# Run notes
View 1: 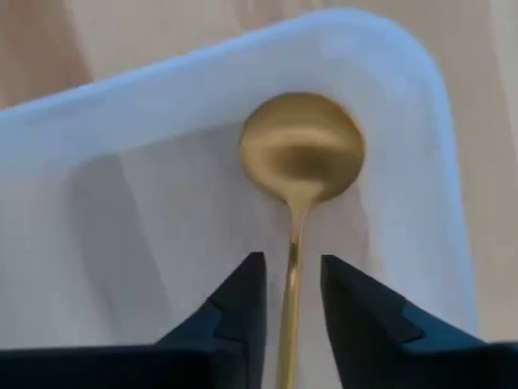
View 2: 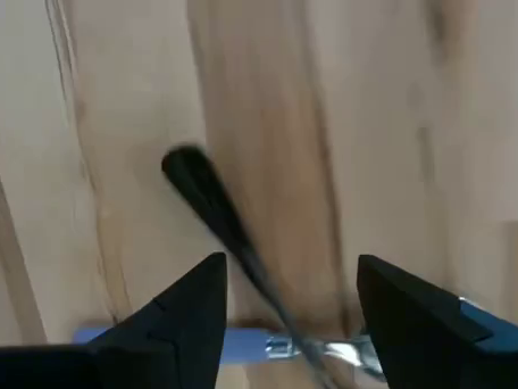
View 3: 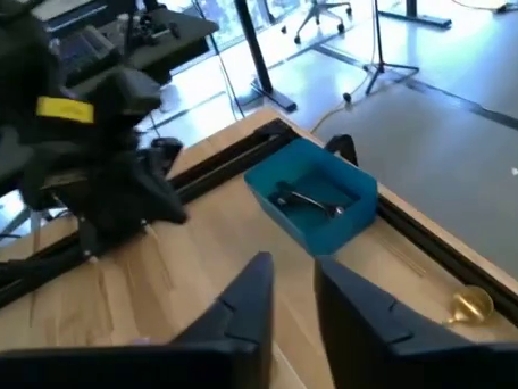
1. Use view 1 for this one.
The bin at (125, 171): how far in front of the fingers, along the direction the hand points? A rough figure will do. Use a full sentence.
In the gripper's forward direction, the gap from the tips to the bin at (125, 171) measures 44 millimetres.
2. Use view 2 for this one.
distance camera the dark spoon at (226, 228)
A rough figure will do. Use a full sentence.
The distance between the lens and the dark spoon at (226, 228) is 138 millimetres.
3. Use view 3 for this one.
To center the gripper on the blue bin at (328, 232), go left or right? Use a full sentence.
With the gripper as reference, the blue bin at (328, 232) sits to the right.
